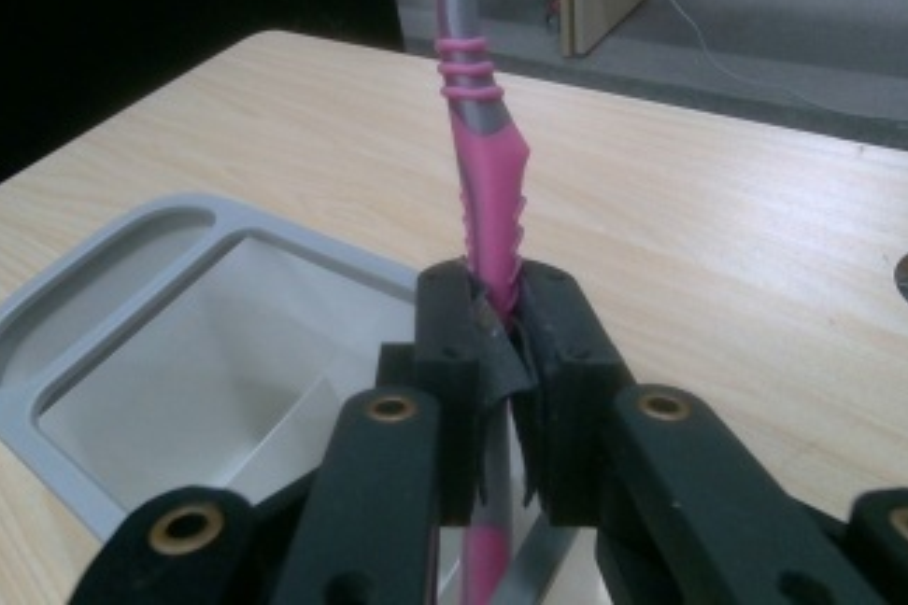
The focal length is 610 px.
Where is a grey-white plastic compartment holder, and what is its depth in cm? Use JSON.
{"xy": [163, 368], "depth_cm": 17.1}
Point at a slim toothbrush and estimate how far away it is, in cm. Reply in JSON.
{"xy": [489, 144], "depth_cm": 9.0}
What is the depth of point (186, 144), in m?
0.43
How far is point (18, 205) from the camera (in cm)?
41.3
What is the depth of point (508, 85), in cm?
41.4
